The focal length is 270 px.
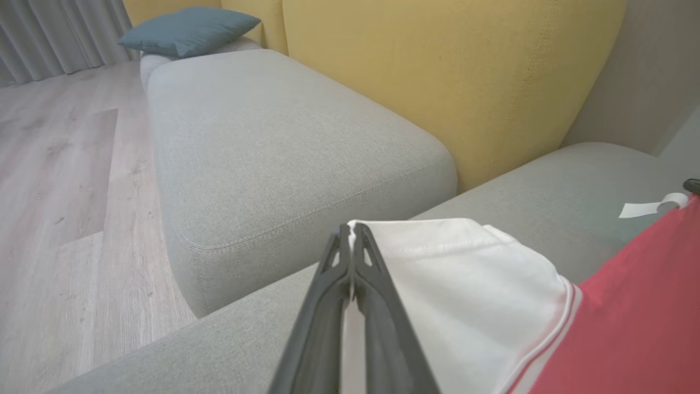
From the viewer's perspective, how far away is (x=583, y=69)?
1.612 ft

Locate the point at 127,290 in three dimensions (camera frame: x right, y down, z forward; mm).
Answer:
(-596, 218, 692)

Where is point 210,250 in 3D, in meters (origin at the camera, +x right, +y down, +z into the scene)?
(-0.197, 0.059, 0.373)

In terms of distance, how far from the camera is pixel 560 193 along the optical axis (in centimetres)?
38.7

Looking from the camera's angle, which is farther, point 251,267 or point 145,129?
point 145,129

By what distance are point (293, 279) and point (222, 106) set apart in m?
0.533

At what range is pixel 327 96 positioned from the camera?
0.725 metres

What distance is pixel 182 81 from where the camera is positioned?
83.7 centimetres

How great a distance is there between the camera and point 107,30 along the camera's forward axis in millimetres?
2294

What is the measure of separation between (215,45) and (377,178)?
3.814ft

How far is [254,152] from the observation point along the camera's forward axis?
49.1cm

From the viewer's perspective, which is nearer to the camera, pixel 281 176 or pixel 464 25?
pixel 281 176

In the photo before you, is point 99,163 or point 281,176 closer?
point 281,176

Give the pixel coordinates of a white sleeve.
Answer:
(465, 274)

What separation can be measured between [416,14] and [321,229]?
52.3cm

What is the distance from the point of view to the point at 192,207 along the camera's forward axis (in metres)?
0.413

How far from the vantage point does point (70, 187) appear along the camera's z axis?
1017 mm

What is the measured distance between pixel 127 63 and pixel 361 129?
311.9cm
